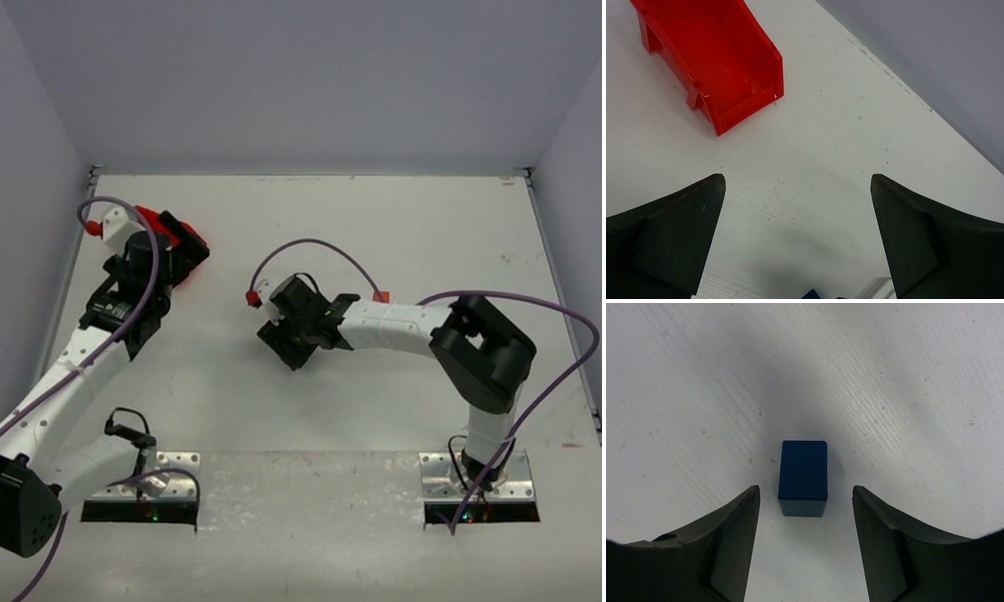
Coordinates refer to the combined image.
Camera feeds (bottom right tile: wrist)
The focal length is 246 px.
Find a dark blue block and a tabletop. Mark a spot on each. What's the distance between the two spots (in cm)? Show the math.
Dark blue block: pixel (804, 469), depth ≈ 14.4 cm
Tabletop: pixel (917, 396), depth ≈ 14.3 cm
Difference across the image ≈ 7.9 cm
Depth difference = 14.4 − 14.3 = 0.1 cm
Total distance = √(difference across the image² + depth difference²) = √(7.9² + 0.1²) = 7.9 cm
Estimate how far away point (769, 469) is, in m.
0.159
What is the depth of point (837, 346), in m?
0.133
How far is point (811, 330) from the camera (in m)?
0.131
